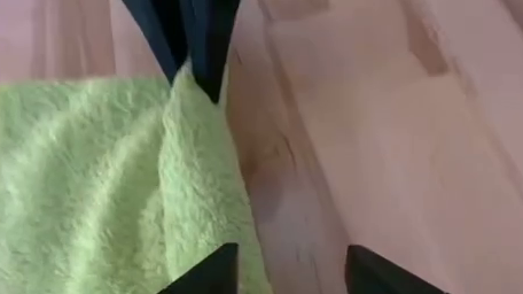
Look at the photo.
<question>Am I to the right of the green towel at (114, 202), meaning I should slide left?</question>
<answer>Yes.</answer>
<question>What distance separates the green towel at (114, 202) from the camera, in cm? No need to be exact. Say it as you would aloud.</question>
<answer>Seventeen centimetres.</answer>
